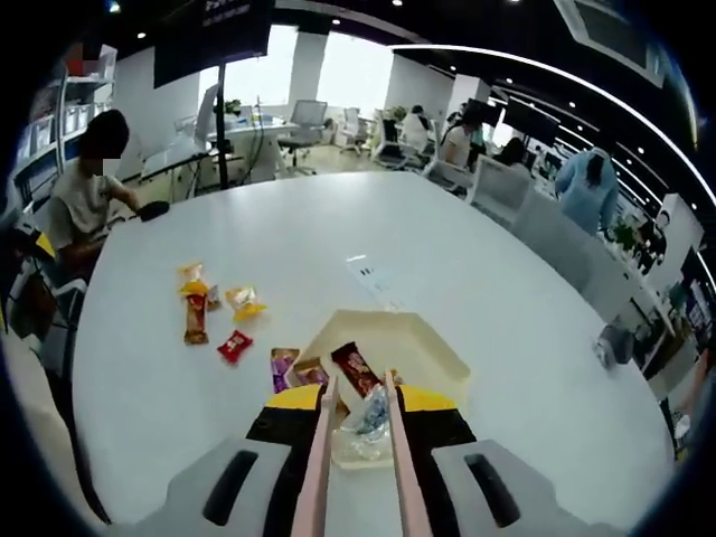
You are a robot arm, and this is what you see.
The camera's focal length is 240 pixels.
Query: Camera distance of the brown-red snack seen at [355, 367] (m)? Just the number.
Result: 0.262
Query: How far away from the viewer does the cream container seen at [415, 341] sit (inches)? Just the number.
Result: 12.3
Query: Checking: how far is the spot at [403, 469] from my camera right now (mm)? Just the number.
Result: 52
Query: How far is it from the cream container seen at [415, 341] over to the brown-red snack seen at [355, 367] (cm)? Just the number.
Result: 9.7
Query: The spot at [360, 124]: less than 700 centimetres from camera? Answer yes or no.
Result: yes
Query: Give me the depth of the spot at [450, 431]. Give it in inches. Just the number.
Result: 2.6
